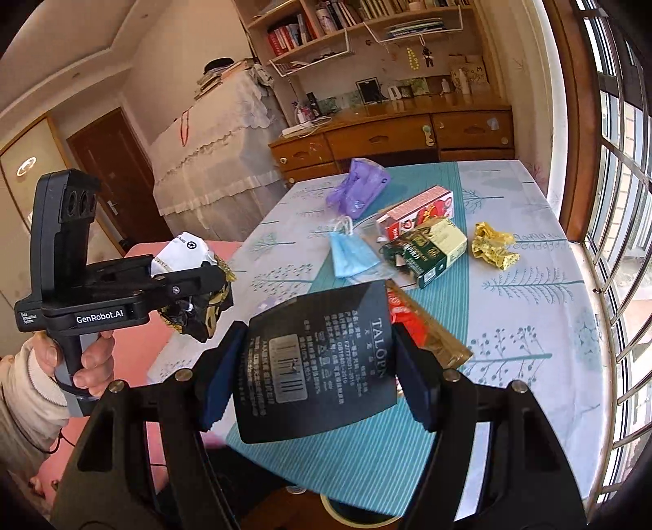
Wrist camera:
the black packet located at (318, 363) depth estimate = 3.7 in
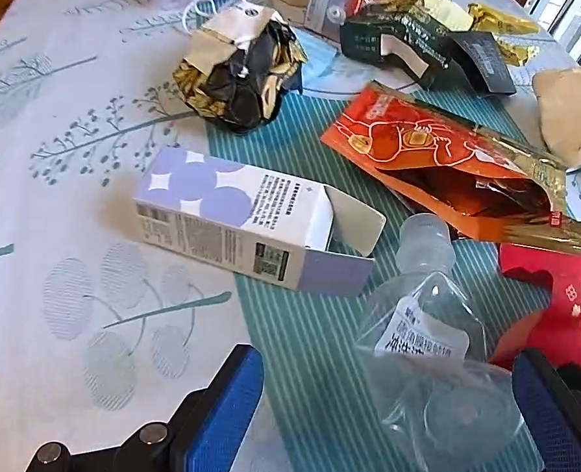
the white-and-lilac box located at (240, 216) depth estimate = 6.9 in
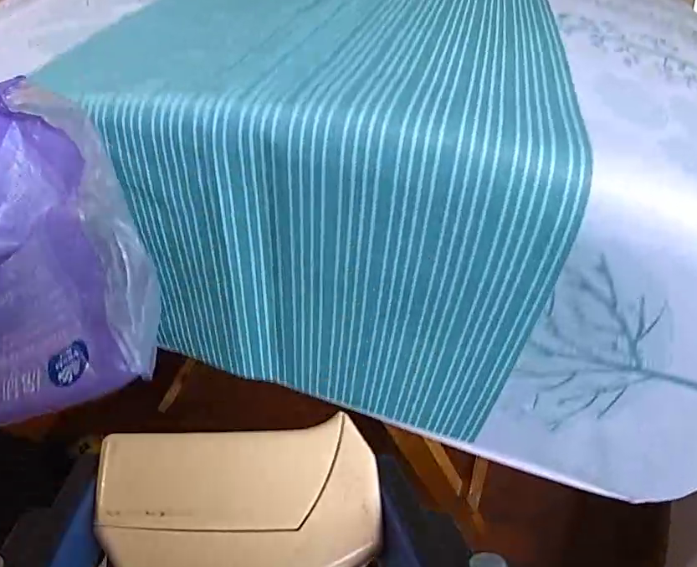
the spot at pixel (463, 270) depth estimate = 7.1 in
